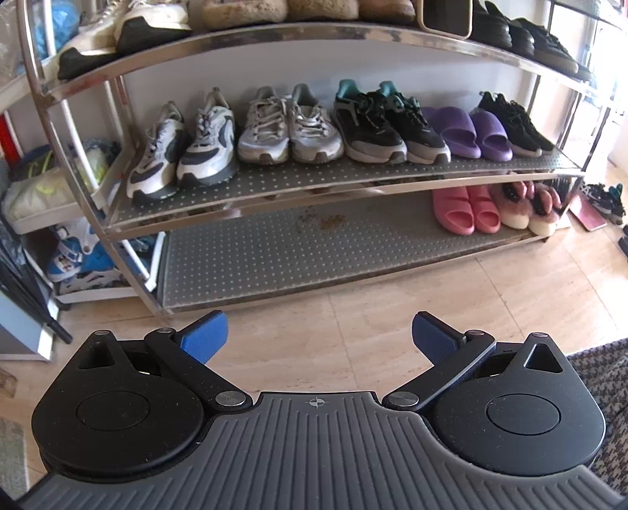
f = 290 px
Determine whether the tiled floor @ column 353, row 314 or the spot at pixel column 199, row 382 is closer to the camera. the spot at pixel column 199, row 382
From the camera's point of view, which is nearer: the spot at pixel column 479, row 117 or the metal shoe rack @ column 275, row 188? the metal shoe rack @ column 275, row 188
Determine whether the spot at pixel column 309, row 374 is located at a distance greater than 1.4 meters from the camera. no
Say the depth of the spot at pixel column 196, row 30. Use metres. about 0.294 meters
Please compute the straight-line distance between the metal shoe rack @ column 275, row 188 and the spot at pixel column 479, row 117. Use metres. about 0.513 meters
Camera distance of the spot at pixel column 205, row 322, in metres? about 0.107 meters
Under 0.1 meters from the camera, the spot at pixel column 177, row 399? yes
